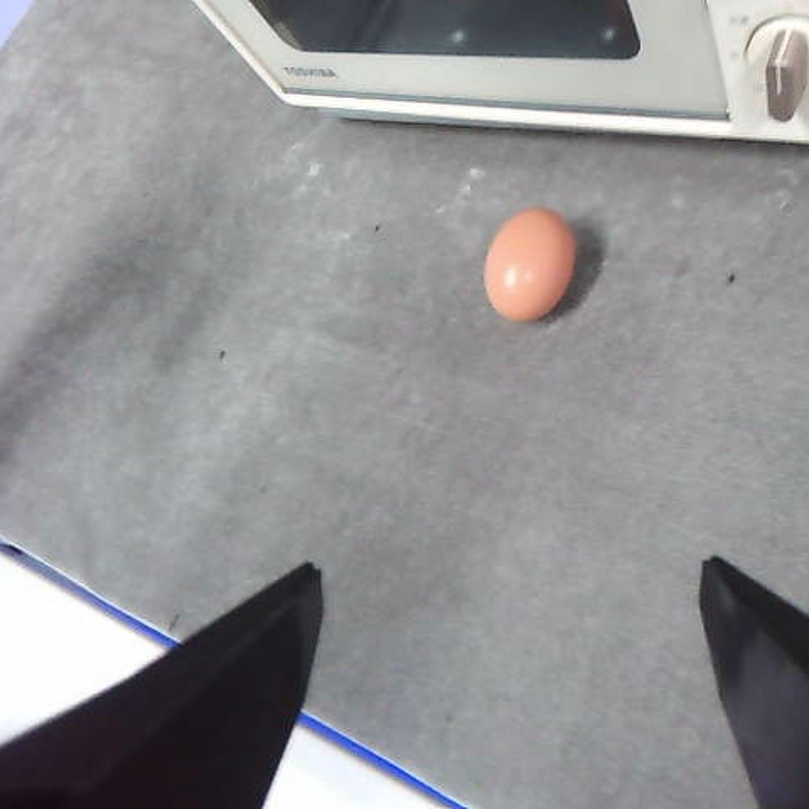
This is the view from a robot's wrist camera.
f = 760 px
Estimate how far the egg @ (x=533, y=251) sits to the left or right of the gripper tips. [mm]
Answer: 11 to the right
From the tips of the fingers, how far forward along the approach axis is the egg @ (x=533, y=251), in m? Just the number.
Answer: 0.259
